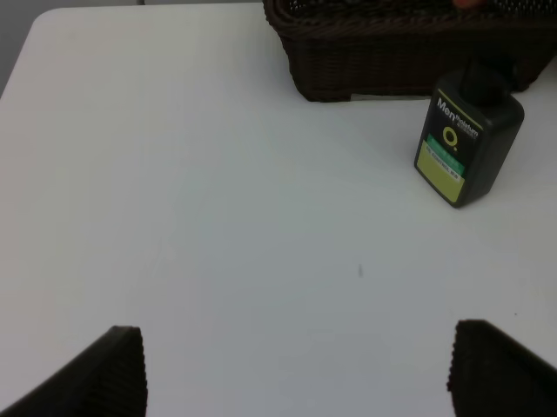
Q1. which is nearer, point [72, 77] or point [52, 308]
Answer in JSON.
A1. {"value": "point [52, 308]"}

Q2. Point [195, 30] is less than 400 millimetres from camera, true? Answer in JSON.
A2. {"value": false}

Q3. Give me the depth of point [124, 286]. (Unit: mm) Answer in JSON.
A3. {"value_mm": 394}

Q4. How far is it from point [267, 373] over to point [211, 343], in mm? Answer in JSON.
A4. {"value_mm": 45}

